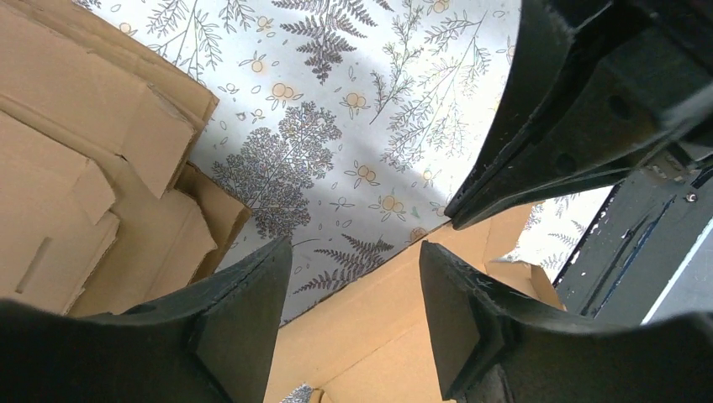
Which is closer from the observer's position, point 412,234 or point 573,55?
point 573,55

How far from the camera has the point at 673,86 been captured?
75 mm

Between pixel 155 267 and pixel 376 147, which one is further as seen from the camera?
pixel 376 147

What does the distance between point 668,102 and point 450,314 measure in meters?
0.070

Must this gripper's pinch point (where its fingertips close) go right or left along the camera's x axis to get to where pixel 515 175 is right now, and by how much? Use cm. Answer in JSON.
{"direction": "right", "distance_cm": 6.2}

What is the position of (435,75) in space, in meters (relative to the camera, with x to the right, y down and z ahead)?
(0.067, -0.112, 0.310)

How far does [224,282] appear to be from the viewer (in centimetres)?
9.6

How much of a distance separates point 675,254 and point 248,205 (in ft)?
1.461

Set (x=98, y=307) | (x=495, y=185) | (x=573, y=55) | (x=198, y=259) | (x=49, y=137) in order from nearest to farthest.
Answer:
1. (x=573, y=55)
2. (x=495, y=185)
3. (x=198, y=259)
4. (x=49, y=137)
5. (x=98, y=307)

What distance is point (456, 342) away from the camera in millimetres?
95

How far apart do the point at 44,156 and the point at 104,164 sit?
0.121ft

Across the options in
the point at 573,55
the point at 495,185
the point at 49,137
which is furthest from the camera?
the point at 49,137

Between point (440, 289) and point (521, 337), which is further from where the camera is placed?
point (440, 289)

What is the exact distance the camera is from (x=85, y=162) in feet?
0.821

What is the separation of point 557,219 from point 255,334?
0.341 meters

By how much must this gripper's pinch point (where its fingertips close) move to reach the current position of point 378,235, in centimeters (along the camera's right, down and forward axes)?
(2.1, 0.9, 17.9)

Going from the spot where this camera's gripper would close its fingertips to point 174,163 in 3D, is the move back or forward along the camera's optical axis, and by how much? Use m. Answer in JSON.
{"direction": "forward", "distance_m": 0.082}

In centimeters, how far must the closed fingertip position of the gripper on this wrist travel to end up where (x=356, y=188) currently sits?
17.1

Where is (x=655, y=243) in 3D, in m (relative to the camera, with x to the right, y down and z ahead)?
(0.315, 0.040, 0.378)

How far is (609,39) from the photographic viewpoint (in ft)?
0.298

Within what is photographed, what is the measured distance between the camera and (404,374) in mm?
352

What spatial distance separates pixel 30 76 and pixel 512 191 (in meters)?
0.306

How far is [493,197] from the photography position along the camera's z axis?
0.498 feet

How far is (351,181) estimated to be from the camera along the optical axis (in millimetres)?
315

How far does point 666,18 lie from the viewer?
0.075 metres

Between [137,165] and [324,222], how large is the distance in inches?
5.80

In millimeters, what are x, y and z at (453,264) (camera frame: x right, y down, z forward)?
(29, 18, 111)
